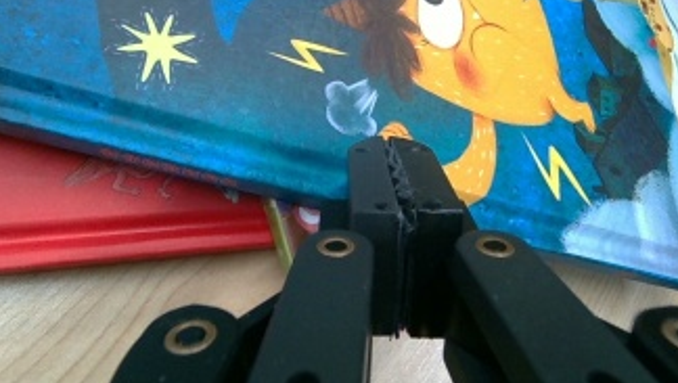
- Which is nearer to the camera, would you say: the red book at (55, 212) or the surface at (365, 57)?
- The nearer one is the red book at (55, 212).
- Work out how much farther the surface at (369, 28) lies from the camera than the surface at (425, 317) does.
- by 4.8 cm
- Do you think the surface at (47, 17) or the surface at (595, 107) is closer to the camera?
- The surface at (47, 17) is the nearer one.
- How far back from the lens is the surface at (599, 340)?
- It's roughly 5.3 cm from the lens.
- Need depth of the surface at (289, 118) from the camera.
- 10.5 cm.
